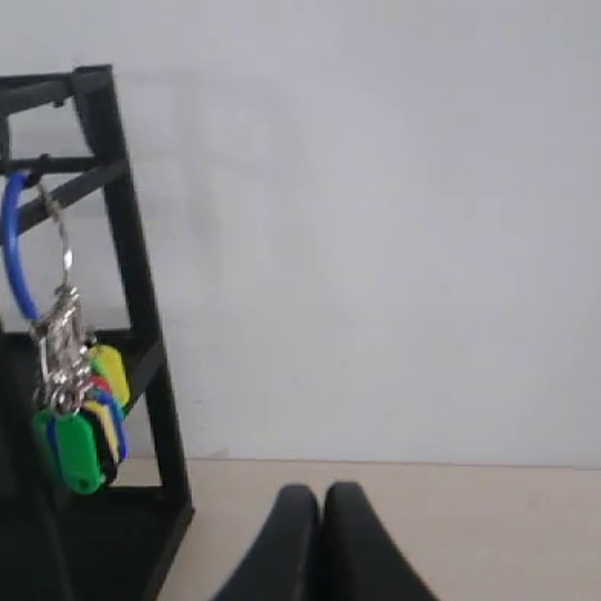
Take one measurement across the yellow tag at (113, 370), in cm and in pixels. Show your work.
Actual size: about 4.0 cm
Edge pixels: (99, 345), (129, 397)
Size in the image = sqrt((129 - 99)^2 + (397 - 345)^2) = 60 px
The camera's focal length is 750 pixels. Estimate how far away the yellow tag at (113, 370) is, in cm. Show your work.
Distance from the camera = focal length * actual size / size in the image = 750 * 4.0 / 60 = 50.0 cm
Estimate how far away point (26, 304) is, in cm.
37.5
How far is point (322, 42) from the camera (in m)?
0.59
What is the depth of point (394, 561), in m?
0.09
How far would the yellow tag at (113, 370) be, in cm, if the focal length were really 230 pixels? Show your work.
Distance from the camera = focal length * actual size / size in the image = 230 * 4.0 / 60 = 15.3 cm
